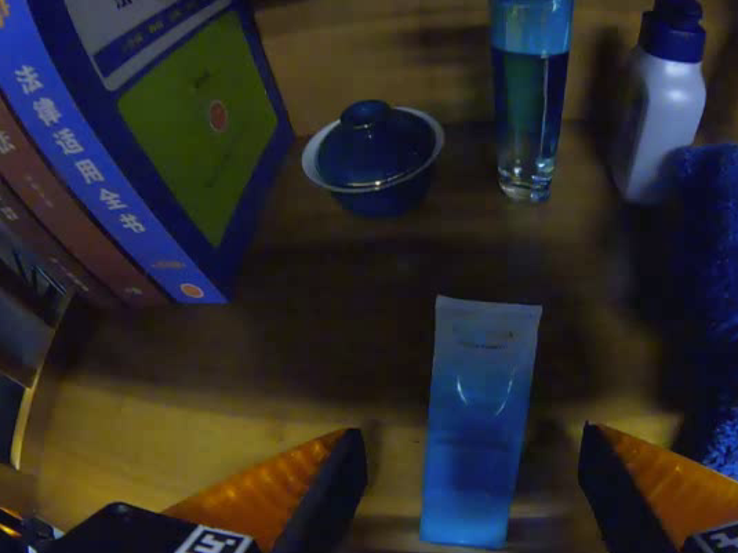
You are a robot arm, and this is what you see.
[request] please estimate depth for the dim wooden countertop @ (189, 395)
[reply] Roughly 214 millimeters.
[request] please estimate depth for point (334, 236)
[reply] Roughly 256 millimeters.
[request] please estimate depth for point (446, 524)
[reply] Roughly 140 millimeters.
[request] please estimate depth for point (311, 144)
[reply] Roughly 237 millimeters.
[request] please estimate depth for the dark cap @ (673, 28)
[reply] Roughly 123 millimeters.
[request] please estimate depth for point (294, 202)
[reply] Roughly 283 millimeters.
